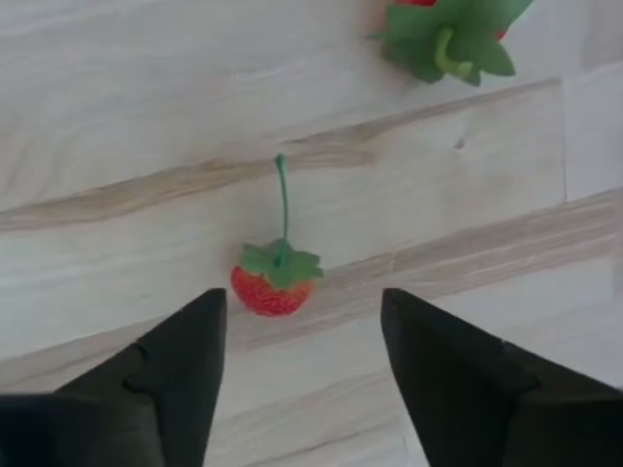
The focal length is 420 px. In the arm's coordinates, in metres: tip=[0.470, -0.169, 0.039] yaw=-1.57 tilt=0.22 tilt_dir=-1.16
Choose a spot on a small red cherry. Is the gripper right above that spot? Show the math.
Small red cherry: pixel (271, 286)
Spot straight below the gripper: (287, 279)
Error right in the image ≈ -0.005 m
Error up in the image ≈ -0.002 m
Image right, in the arm's axes = (cos(yaw), sin(yaw)) = (cos(-1.57), sin(-1.57)) = (0.001, -1.000)
Image up, in the arm's axes = (-sin(yaw), cos(yaw)) = (1.000, 0.001)
Move = error right × image right + error up × image up = -0.005 × (0.001, -1.000) + (-0.002) × (1.000, 0.001) = (-0.002, 0.005) m
New position = tip + move = (0.470, -0.169) + (-0.002, 0.005) = (0.468, -0.164) m
Length of the move = √((-0.002)² + 0.005²) = 0.005 m
Lined up (within 0.02 m)? 0.005 < 0.02, so yes
